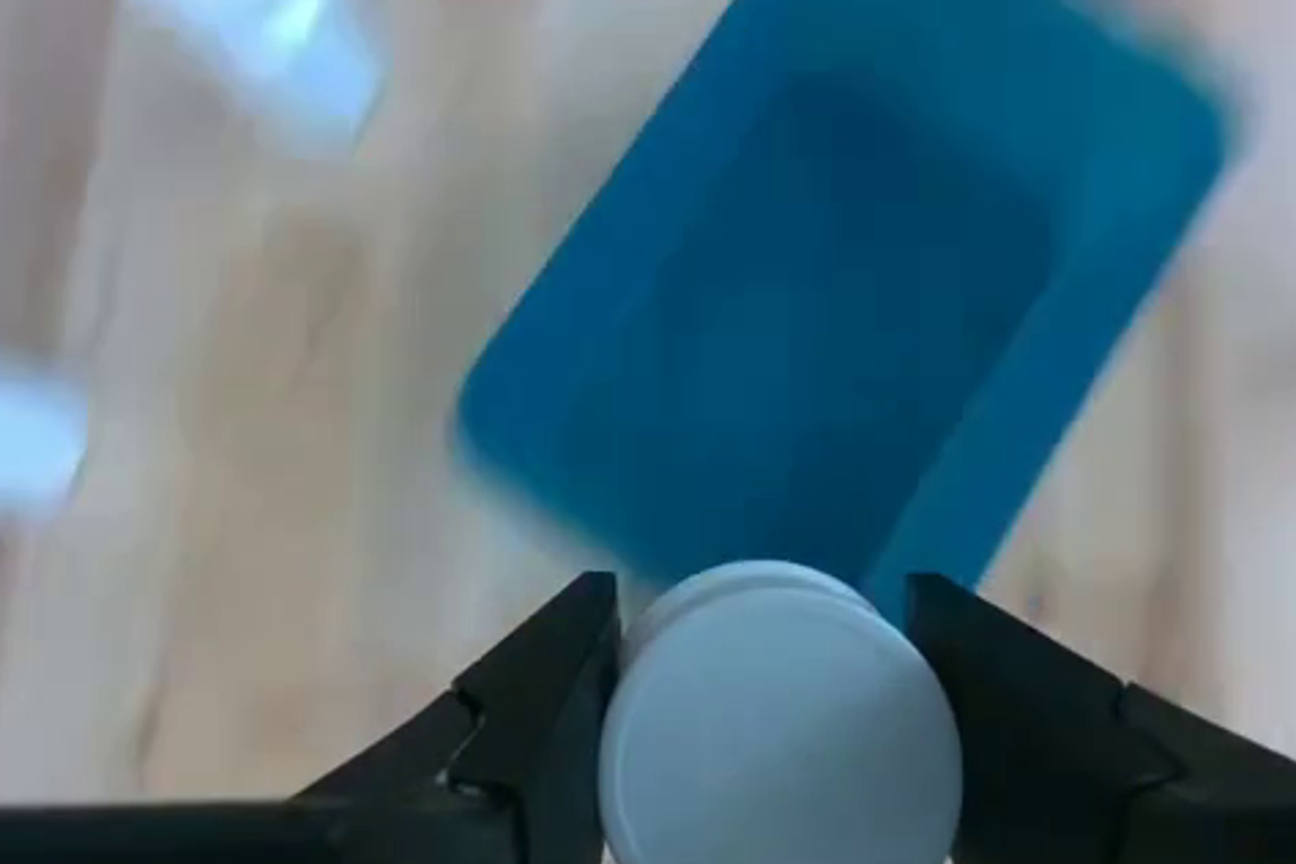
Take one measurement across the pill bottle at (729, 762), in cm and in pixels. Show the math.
Actual size: about 3.3 cm
Endpoints: (600, 762), (961, 762)
Size in the image = 961 - 600 = 361 px
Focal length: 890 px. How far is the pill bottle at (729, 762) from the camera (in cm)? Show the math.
Depth = focal length * actual size / size in the image = 890 * 3.3 / 361 = 8.1 cm
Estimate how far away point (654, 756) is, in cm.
7.9
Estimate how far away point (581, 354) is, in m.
0.273
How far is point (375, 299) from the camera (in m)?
0.275
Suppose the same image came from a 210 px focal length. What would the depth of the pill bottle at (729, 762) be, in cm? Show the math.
Depth = focal length * actual size / size in the image = 210 * 3.3 / 361 = 1.9 cm
